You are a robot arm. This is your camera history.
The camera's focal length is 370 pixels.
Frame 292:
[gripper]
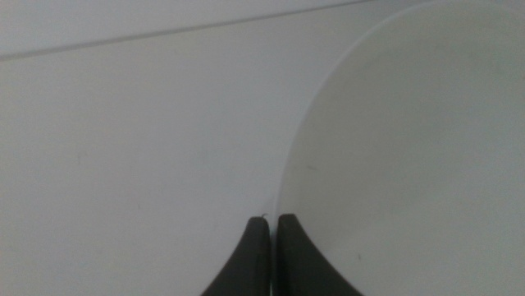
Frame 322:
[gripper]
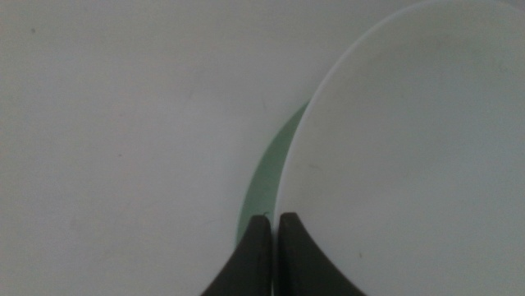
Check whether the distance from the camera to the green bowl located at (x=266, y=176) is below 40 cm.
Yes.

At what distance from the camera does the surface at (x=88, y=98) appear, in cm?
17.3 cm, roughly.

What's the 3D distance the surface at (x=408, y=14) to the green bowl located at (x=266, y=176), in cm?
Around 9.7 cm.

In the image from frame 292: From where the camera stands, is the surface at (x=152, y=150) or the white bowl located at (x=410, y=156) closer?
The closer one is the white bowl located at (x=410, y=156).

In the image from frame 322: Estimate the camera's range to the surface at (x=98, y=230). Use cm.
The depth is 17.1 cm.

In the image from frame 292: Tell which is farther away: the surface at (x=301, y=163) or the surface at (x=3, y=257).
I'd go with the surface at (x=3, y=257).

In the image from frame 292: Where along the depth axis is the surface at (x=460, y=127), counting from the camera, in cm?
Around 16.8 cm.

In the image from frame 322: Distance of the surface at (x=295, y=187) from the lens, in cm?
Roughly 16.3 cm from the viewpoint.

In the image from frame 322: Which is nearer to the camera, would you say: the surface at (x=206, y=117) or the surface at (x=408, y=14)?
the surface at (x=408, y=14)

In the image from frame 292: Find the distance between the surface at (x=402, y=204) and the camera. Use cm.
16.4 cm.

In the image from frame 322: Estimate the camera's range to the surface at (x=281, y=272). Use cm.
The depth is 10.2 cm.

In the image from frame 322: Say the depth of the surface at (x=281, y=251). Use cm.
Approximately 9.8 cm.

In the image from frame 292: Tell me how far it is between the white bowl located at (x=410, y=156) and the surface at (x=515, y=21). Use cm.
That's roughly 7.1 cm.

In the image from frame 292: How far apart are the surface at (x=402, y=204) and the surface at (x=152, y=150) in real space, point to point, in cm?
It comes to 26.4 cm.

